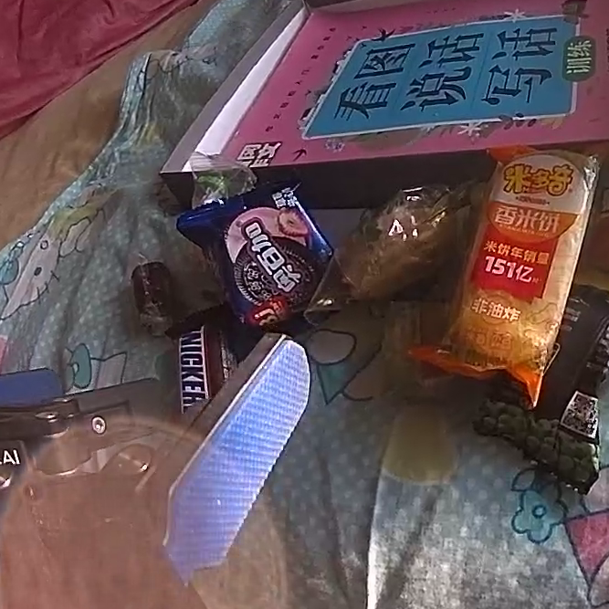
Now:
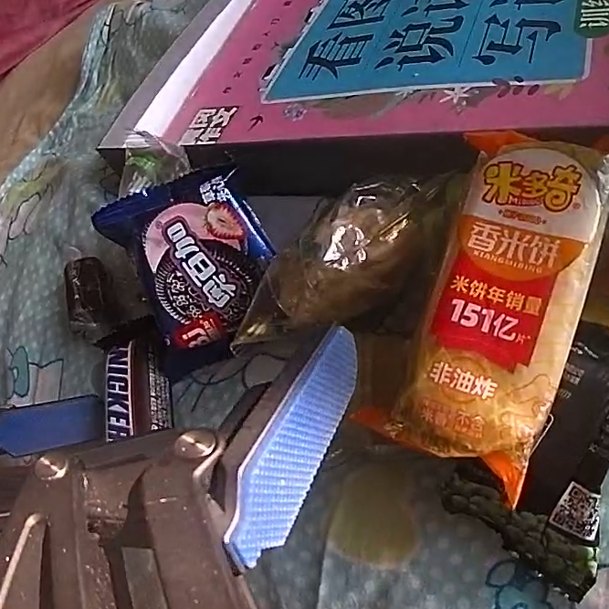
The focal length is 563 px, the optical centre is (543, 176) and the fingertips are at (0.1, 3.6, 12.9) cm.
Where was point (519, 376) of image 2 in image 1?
[535, 305]
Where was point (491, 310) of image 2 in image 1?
[513, 263]
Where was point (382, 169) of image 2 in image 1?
[416, 182]
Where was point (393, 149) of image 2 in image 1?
[423, 168]
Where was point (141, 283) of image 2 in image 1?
[218, 273]
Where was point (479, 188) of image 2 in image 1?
[500, 183]
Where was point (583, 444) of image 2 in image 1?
[582, 363]
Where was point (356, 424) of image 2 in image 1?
[411, 361]
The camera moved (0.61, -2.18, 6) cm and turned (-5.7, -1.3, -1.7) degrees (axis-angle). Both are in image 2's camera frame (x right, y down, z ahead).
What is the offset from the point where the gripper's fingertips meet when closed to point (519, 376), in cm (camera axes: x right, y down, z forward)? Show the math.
Same point in image 1: (535, 305)
Lens distortion: small
Corrected for the turn = (535, 305) rotated by (5.7, 1.3, 1.7) degrees = (545, 247)
Parallax in y = 247 - 376 = -129 px
Pixels from centre = 247 - 176 = 71 px
Depth = (focal length × move down - pixels from centre × move ahead) / parallax = (563 × (-2.18) - 71 × 6) / (-129) = (-1227.34 - 426) / (-129) = -1653.34 / (-129) = 12.8 cm
Right of the camera ≈ -0.6 cm
Down from the camera ≈ 4.8 cm
Offset = (right, down, depth) - fingertips = (-0.6, 4.8, 12.8) - (0.1, 3.6, 12.9) = (-0.7, 1.2, -0.1) cm
Between the fingers? maybe
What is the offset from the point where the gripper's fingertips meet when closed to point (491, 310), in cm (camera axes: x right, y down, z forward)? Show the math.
Same point in image 1: (513, 263)
Lens distortion: small
Corrected for the turn = (513, 263) rotated by (5.7, 1.3, 1.7) degrees = (524, 206)
Parallax in y = 206 - 310 = -104 px
Pixels from centre = 206 - 176 = 30 px
Depth = (focal length × move down - pixels from centre × move ahead) / parallax = (563 × (-2.18) - 30 × 6) / (-104) = (-1227.34 - 180) / (-104) = -1407.34 / (-104) = 13.5 cm
Right of the camera = (x - centre x) × depth / focal length = (491 - 543) × 13.5 / 563 = -1.2 cm
Down from the camera = (y - centre y) × depth / focal length = (310 - 176) × 13.5 / 563 = 3.2 cm
Offset = (right, down, depth) - fingertips = (-1.2, 3.2, 13.5) - (0.1, 3.6, 12.9) = (-1.3, -0.4, 0.6) cm
Between the fingers? maybe
